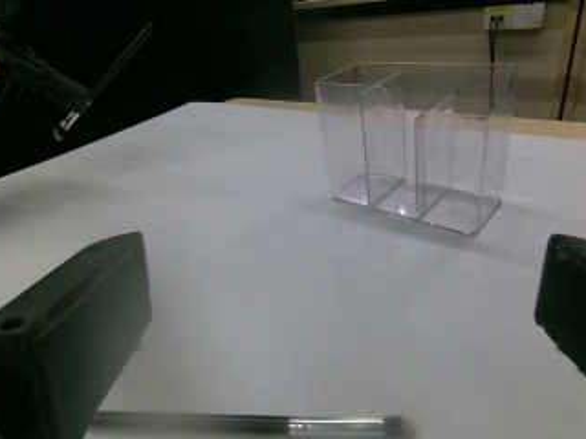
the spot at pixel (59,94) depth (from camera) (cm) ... 39.2
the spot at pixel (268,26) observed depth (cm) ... 129.7
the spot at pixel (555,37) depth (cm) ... 119.7
